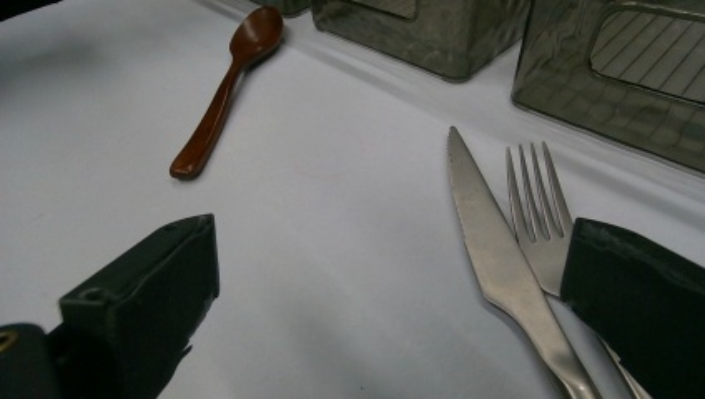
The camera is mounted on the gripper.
Note to self: check how much farther the point at <108, 102> is from the camera than the point at <409, 113>. Use millimeters. Digits only.
Answer: 57
How much distance lies between the point at <409, 113> and the point at <108, 102>, point to point in millimeters? Digits only.
Answer: 224
How far away does the point at <123, 35> sit from the point where this was shot in millimeters? Digits only.
Answer: 346
Has the point at <536, 208> got more than 80 mm of space between it and the camera?
Answer: yes
Work out which of the point at <200, 130> and the point at <627, 115> is closer to the camera.
Answer: point at <627, 115>
what is distance of the point at <554, 117> to the camera
Use millimeters. Digits only.
Answer: 190
How far does the point at <123, 35> sit from the point at <200, 130> in millimeters? Digits only.
Answer: 216
Distance from the point at <627, 115> to the point at <554, 117> in millimeters? Digits only.
Answer: 32
